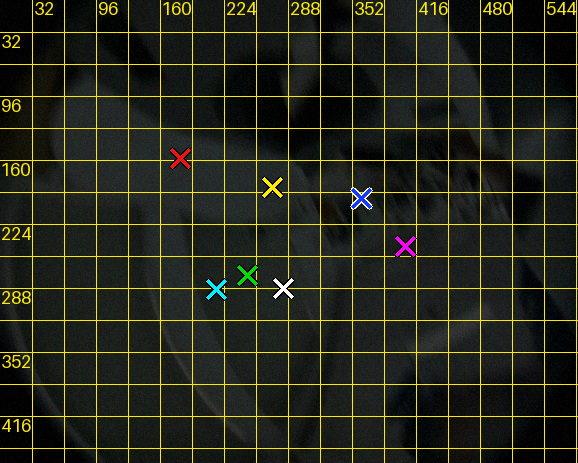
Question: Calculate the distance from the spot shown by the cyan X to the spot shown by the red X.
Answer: My estimate is 0.91 m.

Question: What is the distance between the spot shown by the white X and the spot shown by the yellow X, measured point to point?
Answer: Close to 1.23 m.

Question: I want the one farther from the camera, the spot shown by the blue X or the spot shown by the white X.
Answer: The spot shown by the blue X, it's more distant.

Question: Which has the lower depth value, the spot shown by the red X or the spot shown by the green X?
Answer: The spot shown by the red X, it seems.

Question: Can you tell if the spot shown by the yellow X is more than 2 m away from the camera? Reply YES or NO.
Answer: NO

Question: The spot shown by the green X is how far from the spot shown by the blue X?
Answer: That's roughly 4.77 m.

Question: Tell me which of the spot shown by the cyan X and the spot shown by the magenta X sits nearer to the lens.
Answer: I'd say the spot shown by the cyan X.

